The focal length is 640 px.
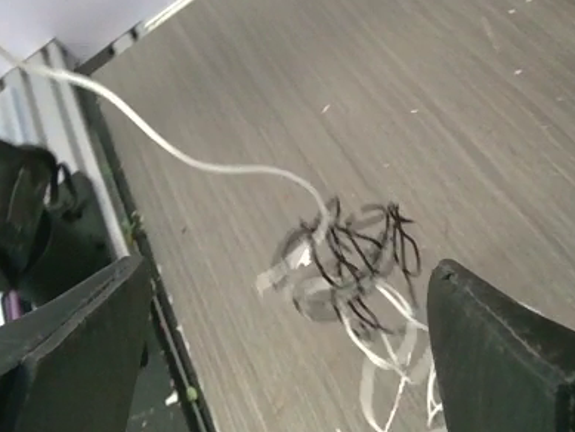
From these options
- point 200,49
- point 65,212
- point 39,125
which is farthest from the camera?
point 39,125

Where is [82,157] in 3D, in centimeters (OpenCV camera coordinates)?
(-18.4, -5.2, 57.3)

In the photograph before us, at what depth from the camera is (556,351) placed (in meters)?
0.089

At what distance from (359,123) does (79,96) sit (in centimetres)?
31.0

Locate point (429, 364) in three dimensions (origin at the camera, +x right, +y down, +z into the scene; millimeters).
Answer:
(79, 83, 359)

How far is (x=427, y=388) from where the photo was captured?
0.353 meters

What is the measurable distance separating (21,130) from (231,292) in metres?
0.323

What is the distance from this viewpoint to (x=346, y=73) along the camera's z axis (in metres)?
0.487

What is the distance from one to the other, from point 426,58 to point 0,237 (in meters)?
0.310

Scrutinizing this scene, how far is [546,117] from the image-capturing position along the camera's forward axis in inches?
15.67

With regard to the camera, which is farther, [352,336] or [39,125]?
[39,125]

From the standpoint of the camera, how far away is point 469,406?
0.116 meters

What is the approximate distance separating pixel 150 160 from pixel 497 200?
0.941 ft

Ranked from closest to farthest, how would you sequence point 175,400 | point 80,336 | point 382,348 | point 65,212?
point 80,336 → point 382,348 → point 175,400 → point 65,212

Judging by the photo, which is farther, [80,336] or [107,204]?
[107,204]

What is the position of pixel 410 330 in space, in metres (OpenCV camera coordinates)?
(0.071, 0.066, 0.372)

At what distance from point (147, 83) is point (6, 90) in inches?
7.38

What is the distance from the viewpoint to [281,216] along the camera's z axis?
450 millimetres

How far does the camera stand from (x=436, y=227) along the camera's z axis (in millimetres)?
395

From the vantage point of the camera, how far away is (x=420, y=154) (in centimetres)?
42.5

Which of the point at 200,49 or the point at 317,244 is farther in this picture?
the point at 200,49

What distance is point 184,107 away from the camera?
1.804 ft

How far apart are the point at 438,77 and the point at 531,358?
0.389 m
